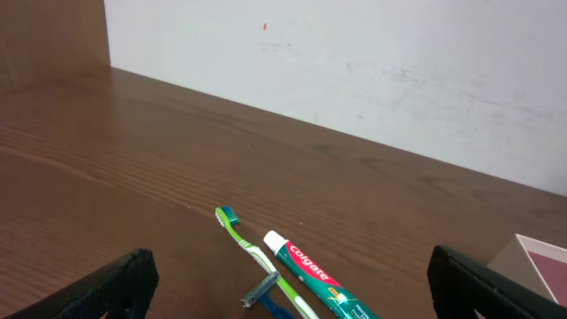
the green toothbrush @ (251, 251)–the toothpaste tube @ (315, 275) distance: 70 mm
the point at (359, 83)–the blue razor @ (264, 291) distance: 440 mm
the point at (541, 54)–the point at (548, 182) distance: 262 mm
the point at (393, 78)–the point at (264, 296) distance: 459 mm
